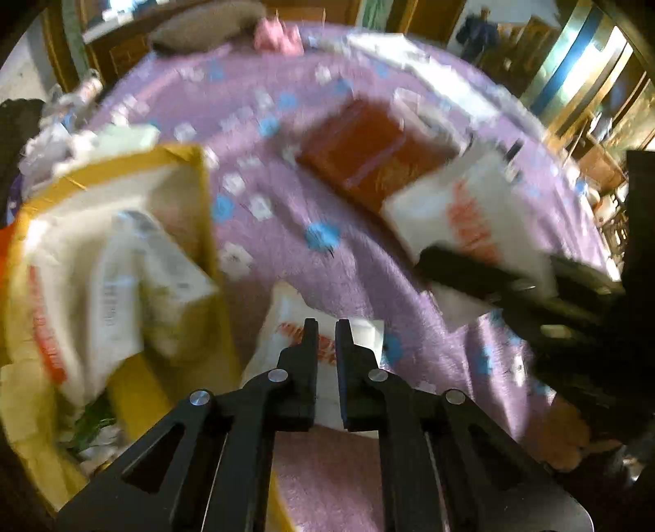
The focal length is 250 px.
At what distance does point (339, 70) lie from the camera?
0.926 ft

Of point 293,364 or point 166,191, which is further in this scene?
point 166,191

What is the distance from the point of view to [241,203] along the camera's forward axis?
0.179 meters

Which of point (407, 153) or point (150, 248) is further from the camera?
point (407, 153)

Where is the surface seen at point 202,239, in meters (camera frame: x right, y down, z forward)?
(-0.068, -0.016, 0.127)

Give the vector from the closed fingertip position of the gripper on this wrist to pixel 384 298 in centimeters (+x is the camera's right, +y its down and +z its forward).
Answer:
(4.0, -1.5, 3.4)

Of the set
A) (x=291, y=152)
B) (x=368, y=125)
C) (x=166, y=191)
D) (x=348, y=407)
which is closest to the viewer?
(x=348, y=407)

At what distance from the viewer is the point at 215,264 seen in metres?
0.113

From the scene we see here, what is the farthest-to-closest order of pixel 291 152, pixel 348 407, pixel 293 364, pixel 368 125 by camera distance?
pixel 291 152
pixel 368 125
pixel 293 364
pixel 348 407

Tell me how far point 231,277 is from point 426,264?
0.118 metres

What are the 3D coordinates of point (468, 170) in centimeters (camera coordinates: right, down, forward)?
(6.2, -4.2, 9.0)

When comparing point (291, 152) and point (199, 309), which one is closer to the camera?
point (199, 309)

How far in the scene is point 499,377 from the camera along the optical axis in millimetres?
150

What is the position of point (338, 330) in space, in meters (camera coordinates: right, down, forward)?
(0.006, 0.028, 0.109)

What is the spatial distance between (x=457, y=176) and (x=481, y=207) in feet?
0.055

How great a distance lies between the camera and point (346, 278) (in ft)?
0.547

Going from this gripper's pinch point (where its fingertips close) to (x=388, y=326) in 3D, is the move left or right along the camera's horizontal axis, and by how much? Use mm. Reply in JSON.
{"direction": "right", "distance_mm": 42}

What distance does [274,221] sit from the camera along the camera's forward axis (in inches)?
6.97

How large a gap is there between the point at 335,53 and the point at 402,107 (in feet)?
0.717

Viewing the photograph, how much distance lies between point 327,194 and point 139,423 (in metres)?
0.197

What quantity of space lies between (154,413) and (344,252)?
15.4cm

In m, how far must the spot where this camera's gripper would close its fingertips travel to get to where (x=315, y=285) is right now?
0.040

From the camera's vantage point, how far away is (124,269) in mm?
84

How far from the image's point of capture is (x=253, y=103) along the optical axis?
22.9cm

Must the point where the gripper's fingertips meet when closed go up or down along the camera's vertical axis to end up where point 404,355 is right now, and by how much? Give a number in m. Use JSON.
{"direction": "down", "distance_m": 0.022}

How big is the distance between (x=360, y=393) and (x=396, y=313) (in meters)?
0.096

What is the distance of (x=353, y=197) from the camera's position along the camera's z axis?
18.3cm
